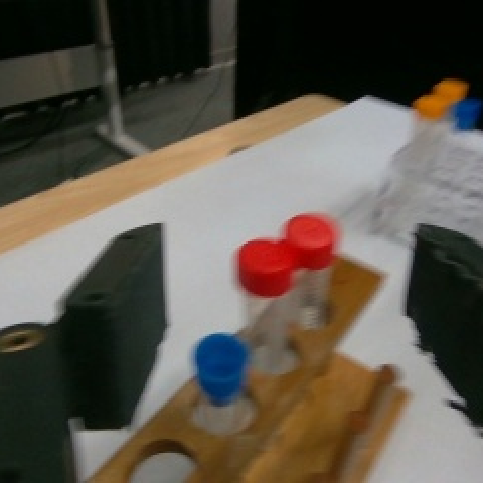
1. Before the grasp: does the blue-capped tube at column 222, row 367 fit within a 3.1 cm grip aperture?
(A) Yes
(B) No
A
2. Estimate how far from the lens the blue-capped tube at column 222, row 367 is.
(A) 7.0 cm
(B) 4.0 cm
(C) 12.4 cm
C
